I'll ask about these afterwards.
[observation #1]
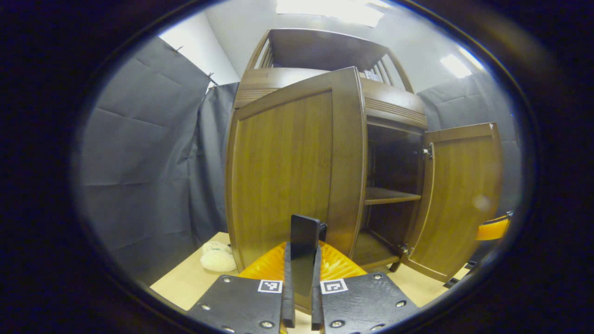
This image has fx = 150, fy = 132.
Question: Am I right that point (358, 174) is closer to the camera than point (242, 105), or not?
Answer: yes

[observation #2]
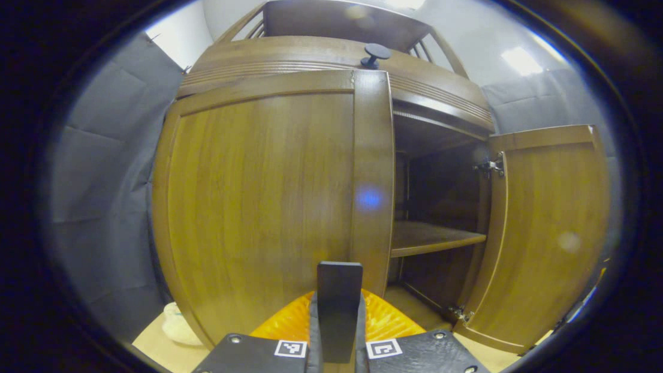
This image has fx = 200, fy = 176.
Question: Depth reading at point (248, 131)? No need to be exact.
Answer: That's 164 mm.

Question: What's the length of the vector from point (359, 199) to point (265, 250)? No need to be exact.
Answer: That's roughly 98 mm.

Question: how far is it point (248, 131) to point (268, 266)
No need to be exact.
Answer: About 146 mm, straight-line.

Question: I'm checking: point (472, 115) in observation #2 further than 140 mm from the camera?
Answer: yes

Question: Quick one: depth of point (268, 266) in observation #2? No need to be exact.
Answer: It's roughly 158 mm from the lens.

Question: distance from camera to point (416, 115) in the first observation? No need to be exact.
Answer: Somewhere near 201 mm.

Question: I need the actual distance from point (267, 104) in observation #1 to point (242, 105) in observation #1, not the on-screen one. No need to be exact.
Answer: My estimate is 52 mm.

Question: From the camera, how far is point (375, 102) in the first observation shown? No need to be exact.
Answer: The depth is 195 mm.

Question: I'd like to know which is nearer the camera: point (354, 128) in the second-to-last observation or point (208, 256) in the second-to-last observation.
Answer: Looks like point (354, 128) in the second-to-last observation.

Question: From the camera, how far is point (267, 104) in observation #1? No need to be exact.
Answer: About 160 mm from the camera.

